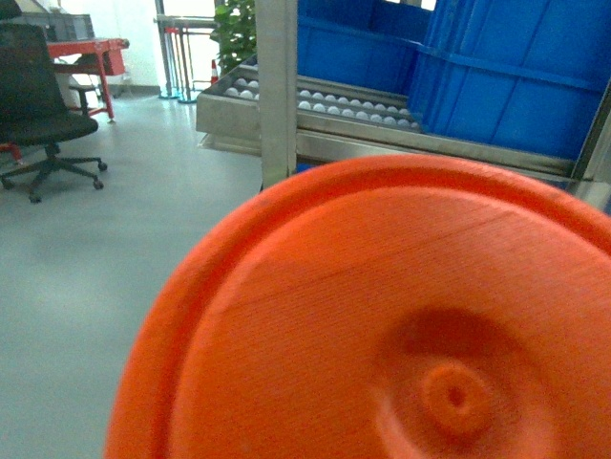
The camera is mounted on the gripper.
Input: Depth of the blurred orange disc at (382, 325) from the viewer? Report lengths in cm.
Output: 7.8
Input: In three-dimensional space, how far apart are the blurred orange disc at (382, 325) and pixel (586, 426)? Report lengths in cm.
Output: 4.1
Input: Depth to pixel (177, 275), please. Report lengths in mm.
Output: 86
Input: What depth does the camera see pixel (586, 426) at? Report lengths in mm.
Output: 71
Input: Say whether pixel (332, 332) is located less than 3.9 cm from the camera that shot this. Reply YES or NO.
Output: NO
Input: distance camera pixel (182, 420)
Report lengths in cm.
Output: 6.9
